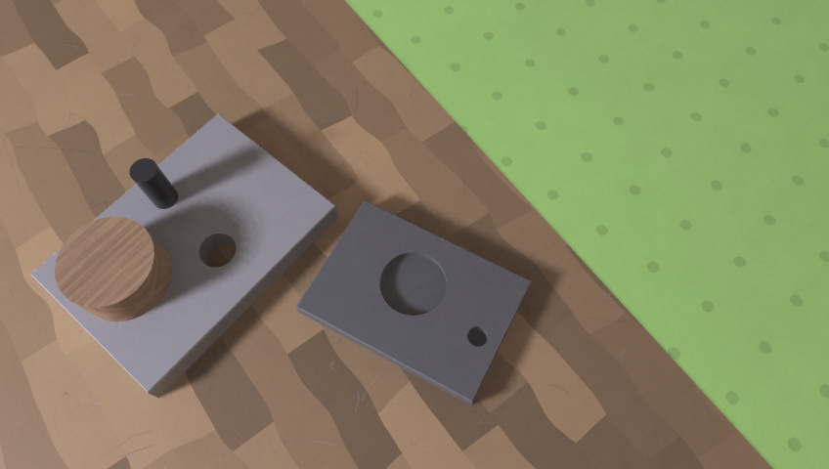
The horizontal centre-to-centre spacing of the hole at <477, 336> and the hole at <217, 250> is 12.8 cm.
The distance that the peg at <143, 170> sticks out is 2.7 cm.
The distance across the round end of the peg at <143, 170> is 1.2 cm.
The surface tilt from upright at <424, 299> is 90 degrees.
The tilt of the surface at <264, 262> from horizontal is 0 degrees.
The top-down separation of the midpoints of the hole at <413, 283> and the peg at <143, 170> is 12.9 cm.
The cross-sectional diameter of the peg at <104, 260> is 4.2 cm.
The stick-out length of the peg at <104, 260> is 2.1 cm.
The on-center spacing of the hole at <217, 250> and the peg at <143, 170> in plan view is 4.0 cm.
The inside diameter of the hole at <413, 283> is 3.1 cm.
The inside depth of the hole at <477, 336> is 0.5 cm.
